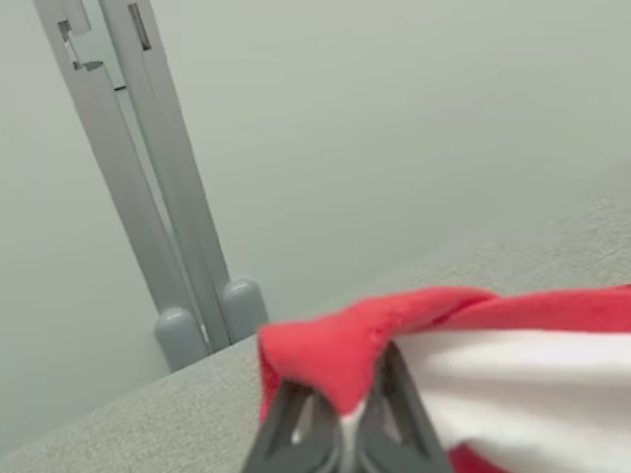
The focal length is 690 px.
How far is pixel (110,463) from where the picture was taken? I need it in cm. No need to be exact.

About 30 cm

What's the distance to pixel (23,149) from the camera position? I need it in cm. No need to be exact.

About 54 cm

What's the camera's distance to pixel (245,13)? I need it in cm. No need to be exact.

About 59 cm

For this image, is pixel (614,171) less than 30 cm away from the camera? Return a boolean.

False

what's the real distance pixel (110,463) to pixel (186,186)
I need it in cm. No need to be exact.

About 35 cm

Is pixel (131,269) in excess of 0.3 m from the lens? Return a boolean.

True

